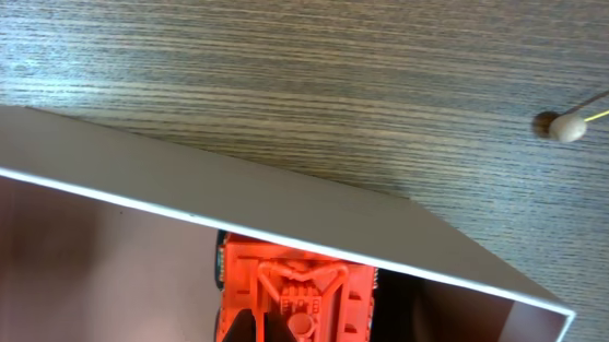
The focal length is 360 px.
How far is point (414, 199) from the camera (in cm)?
16.8
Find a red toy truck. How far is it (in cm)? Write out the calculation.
Position in the image: (284, 279)
Endpoints: (220, 303), (370, 323)
Apparent span = √((370 - 220)² + (323 - 303)²) = 151 px
Physical span ≈ 4.7 cm
Depth = focal length · physical span / apparent span = 360 · 4.7 / 151 = 11.2 cm
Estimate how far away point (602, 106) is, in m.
0.156
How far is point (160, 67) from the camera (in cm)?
15.7
